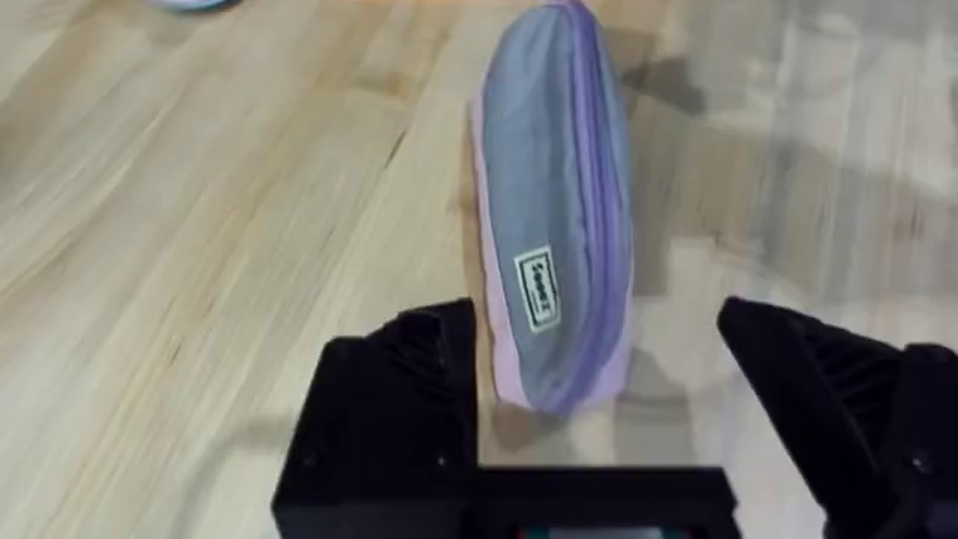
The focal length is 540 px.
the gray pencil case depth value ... 0.257 metres
